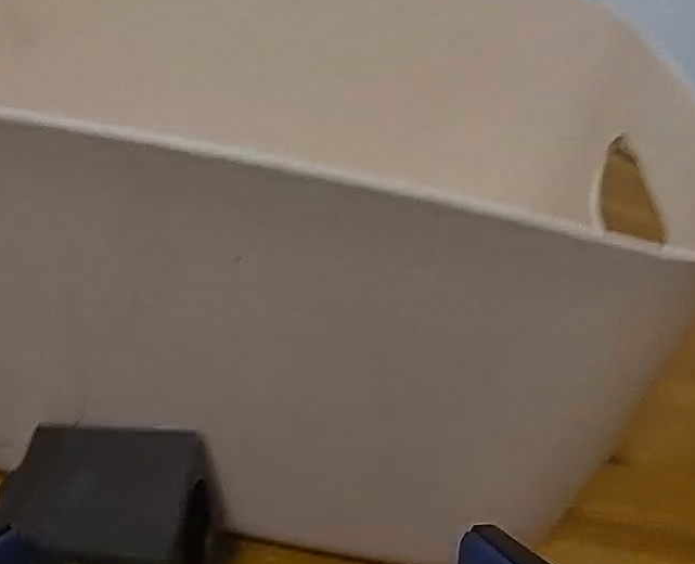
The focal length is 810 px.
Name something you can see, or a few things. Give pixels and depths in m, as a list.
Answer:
- block [110, 499]: 0.159 m

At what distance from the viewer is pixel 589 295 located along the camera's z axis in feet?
0.48

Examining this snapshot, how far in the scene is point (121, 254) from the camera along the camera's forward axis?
0.15m

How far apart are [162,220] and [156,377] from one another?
42 millimetres

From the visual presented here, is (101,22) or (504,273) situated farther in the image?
(101,22)

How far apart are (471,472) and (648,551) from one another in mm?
101

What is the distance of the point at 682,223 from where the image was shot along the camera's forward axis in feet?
0.66

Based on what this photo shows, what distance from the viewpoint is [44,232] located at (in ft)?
0.48

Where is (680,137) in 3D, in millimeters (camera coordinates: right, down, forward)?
(98, -44, 222)

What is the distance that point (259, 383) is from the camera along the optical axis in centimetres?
16.6

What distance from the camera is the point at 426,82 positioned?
33.1 cm

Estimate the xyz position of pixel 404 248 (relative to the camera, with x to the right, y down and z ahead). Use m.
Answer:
(0.010, -0.006, 0.142)

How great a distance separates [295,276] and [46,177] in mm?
49

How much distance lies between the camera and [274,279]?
0.485 ft

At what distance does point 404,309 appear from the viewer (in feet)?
0.49

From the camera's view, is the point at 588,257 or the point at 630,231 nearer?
the point at 588,257

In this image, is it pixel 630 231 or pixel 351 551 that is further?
pixel 630 231

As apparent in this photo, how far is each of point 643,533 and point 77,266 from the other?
198 millimetres
